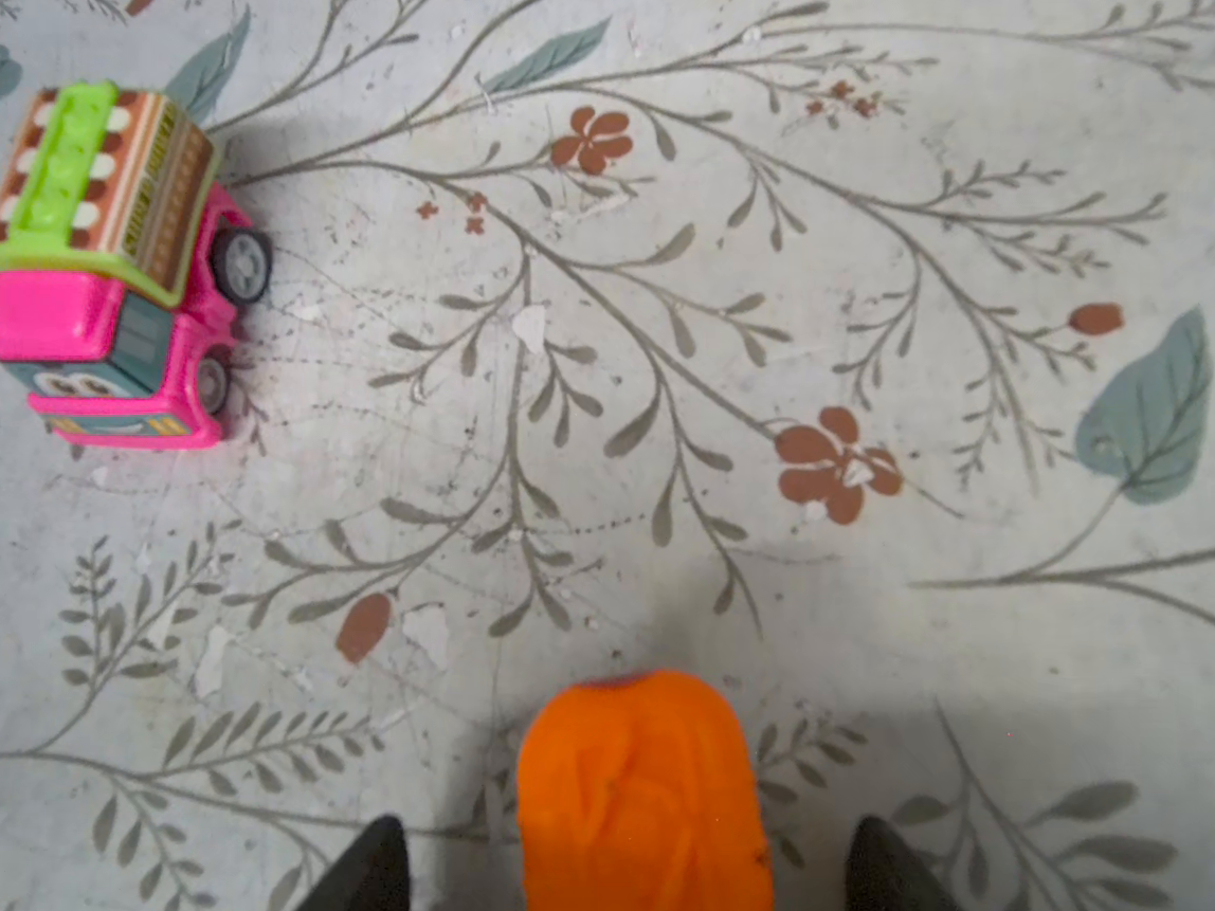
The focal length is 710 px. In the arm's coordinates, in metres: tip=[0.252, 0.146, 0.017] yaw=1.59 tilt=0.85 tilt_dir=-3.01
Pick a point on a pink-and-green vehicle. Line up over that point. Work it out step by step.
Pink-and-green vehicle: pixel (126, 256)
Going straight down, the gripper lands at: (620, 854)
Offset right in the image: about -0.071 m
Offset up in the image: about 0.077 m
Image right, in the arm's axes = (cos(yaw), sin(yaw)) = (cos(1.59), sin(1.59)) = (-0.019, 1.000)
Image up, in the arm's axes = (-sin(yaw), cos(yaw)) = (-1.000, -0.019)
Move = offset right * image right + offset up * image up = -0.071 * (-0.019, 1.000) + 0.077 * (-1.000, -0.019) = (-0.076, -0.072) m
Goal = tip + move = (0.252, 0.146) + (-0.076, -0.072) = (0.176, 0.074) m
Distance to move = sqrt((-0.076)^2 + (-0.072)^2) = 0.105 m
Lined up already (within 0.02 m)? 0.105 >= 0.02, so no
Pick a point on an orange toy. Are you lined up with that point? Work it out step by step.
Orange toy: pixel (648, 859)
Going straight down, the gripper lands at: (620, 854)
Offset right in the image: about 0.007 m
Offset up in the image: about 0.003 m
Image right, in the arm's axes = (cos(yaw), sin(yaw)) = (cos(1.59), sin(1.59)) = (-0.019, 1.000)
Image up, in the arm's axes = (-sin(yaw), cos(yaw)) = (-1.000, -0.019)
Move = offset right * image right + offset up * image up = 0.007 * (-0.019, 1.000) + 0.003 * (-1.000, -0.019) = (-0.003, 0.007) m
Goal = tip + move = (0.252, 0.146) + (-0.003, 0.007) = (0.249, 0.153) m
Distance to move = sqrt((-0.003)^2 + 0.007^2) = 0.008 m
Lined up (within 0.02 m)? 0.008 < 0.02, so yes
